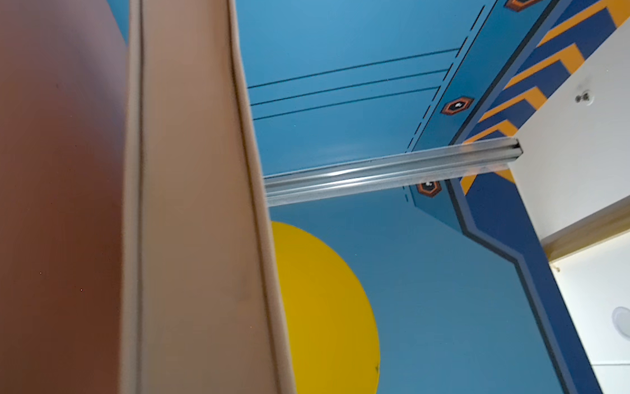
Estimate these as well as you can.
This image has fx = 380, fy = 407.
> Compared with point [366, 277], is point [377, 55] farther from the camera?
no
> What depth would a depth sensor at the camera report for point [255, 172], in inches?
about 3.0 inches
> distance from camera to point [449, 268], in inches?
about 29.0 inches
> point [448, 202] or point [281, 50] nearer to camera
point [281, 50]
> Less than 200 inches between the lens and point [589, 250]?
yes
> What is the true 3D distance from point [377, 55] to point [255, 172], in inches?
about 18.5 inches
